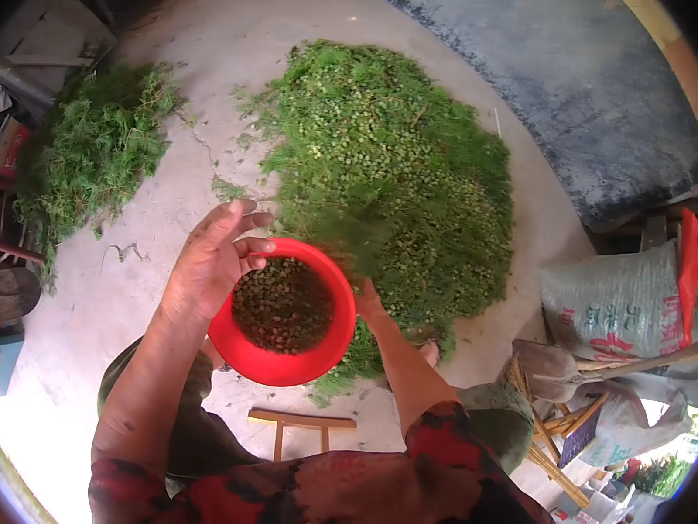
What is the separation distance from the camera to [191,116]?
69.0 centimetres

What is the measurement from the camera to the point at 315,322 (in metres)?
0.581

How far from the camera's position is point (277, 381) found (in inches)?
17.40

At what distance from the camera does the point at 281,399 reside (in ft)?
2.249

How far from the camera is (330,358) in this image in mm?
483

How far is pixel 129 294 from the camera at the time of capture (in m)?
0.629

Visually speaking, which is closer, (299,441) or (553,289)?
(299,441)

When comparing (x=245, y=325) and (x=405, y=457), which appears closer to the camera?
(x=405, y=457)

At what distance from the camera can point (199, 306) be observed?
0.744ft

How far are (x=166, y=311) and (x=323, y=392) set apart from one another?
0.601 metres

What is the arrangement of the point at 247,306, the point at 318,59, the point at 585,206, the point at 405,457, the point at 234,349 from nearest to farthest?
1. the point at 405,457
2. the point at 234,349
3. the point at 247,306
4. the point at 318,59
5. the point at 585,206

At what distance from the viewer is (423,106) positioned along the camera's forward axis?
74.9 cm

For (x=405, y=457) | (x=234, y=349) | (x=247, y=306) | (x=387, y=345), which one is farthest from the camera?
(x=247, y=306)

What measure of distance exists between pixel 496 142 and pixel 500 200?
0.736 ft

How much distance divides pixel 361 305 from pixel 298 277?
0.482ft

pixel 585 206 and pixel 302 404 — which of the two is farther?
pixel 585 206

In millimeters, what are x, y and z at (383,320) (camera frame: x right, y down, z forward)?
(68, 115, 513)

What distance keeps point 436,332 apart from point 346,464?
0.596 metres

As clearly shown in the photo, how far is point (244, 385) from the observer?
0.667 metres

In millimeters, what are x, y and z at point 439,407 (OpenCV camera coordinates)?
(121, 192, 303)

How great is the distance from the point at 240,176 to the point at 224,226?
561mm

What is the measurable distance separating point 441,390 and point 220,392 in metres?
0.620

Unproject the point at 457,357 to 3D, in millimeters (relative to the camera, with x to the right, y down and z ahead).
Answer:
(369, 322, 815)
